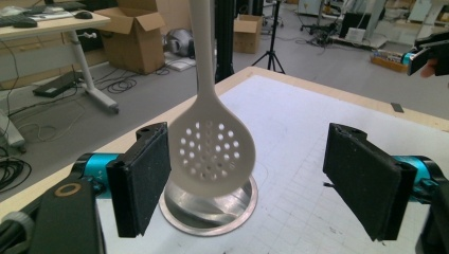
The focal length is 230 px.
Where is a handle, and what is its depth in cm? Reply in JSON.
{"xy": [201, 11], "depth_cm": 19.6}
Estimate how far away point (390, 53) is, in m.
2.77
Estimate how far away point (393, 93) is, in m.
2.07
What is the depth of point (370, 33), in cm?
319.2
